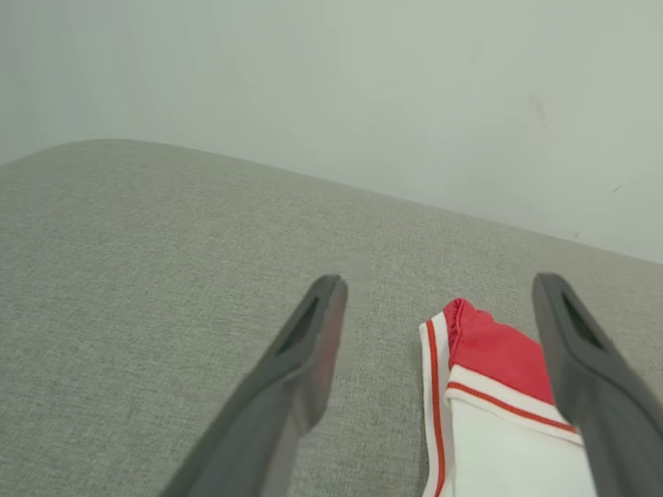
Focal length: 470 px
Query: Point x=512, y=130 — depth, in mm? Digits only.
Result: 642
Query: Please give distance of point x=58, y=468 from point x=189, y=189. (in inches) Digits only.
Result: 9.7
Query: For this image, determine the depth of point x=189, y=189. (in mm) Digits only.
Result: 405
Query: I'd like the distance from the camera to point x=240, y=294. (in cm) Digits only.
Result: 28.7
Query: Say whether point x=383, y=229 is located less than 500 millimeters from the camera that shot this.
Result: Yes
